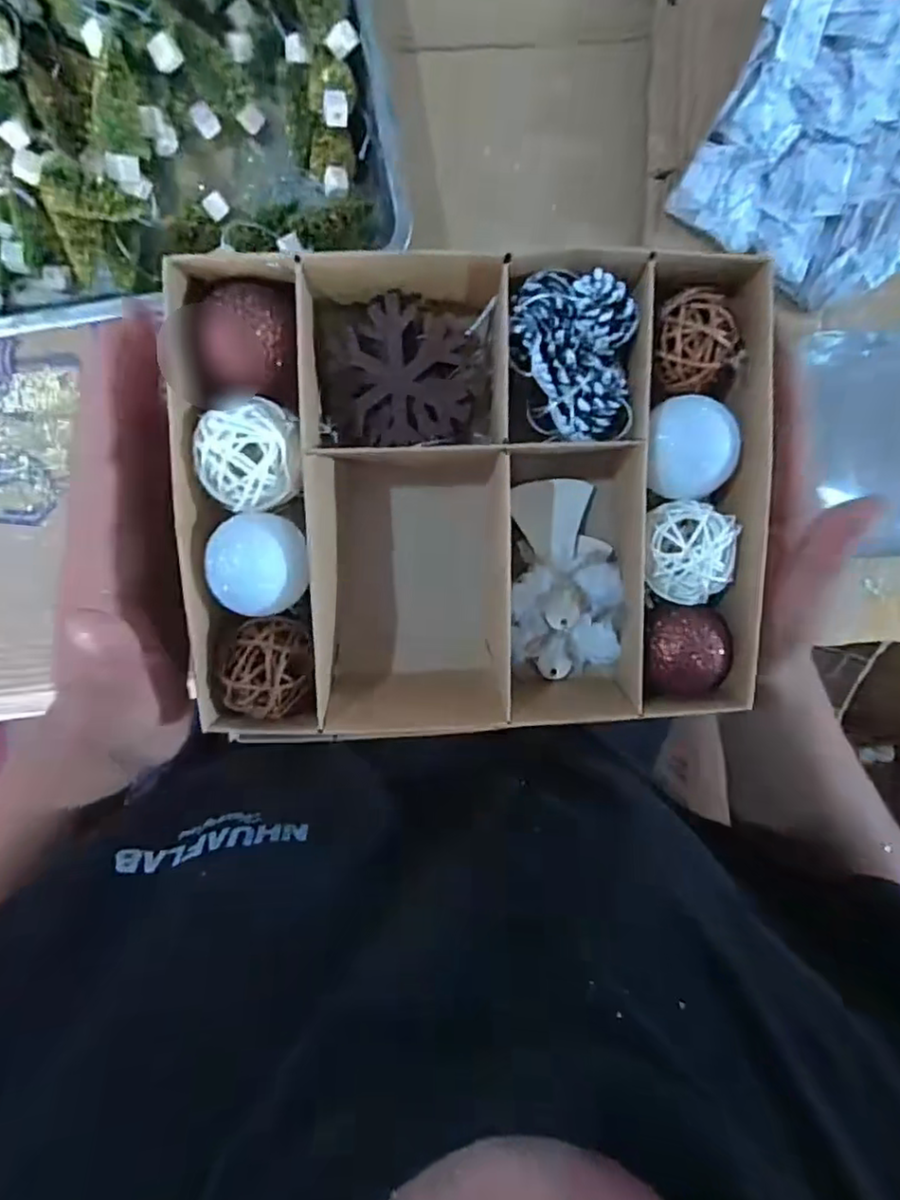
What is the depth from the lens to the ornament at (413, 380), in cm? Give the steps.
Opposite edges: (398, 293), (398, 448)
Physical span parallel to the image plane: about 5.9 cm
Apparent span = 448 - 293 = 155 px
Focal length: about 640 px
Distance = focal length * physical span / apparent span = 640 * 5.9 / 155 = 24.4 cm
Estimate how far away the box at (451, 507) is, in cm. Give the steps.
Opposite edges: (173, 492), (770, 492)
Physical span parallel to the image plane: about 23.3 cm
Apparent span = 770 - 173 = 597 px
Distance = focal length * physical span / apparent span = 640 * 23.3 / 597 = 25.0 cm
